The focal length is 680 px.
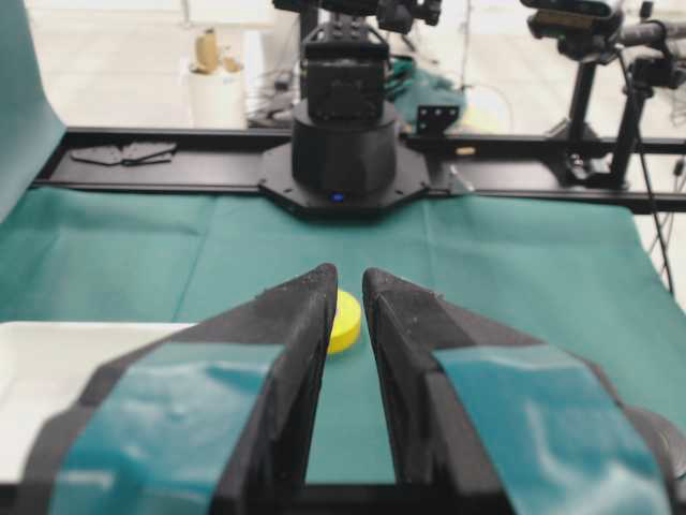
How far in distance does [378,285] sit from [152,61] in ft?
13.635

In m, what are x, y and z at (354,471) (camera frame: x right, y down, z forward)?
(0.016, 0.153, 0.478)

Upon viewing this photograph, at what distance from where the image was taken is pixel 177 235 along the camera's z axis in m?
0.763

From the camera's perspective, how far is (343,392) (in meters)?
0.547

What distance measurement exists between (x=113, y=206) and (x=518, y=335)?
0.763m

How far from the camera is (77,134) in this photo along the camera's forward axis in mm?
985

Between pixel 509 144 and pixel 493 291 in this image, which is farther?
pixel 509 144

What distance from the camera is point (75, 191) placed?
0.856m

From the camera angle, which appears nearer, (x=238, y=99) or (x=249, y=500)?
(x=249, y=500)

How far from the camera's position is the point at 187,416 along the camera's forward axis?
0.083 m

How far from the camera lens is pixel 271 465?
0.104 m

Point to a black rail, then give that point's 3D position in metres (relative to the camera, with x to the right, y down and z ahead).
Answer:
(162, 161), at (-0.231, -0.125, 0.938)

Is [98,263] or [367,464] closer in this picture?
[367,464]

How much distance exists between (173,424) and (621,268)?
28.23 inches

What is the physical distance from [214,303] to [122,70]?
3.532 meters

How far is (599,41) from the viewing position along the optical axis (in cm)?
72.8

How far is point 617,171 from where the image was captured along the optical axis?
90.2 cm

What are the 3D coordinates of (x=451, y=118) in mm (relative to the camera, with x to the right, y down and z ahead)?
(183, -203, 1030)
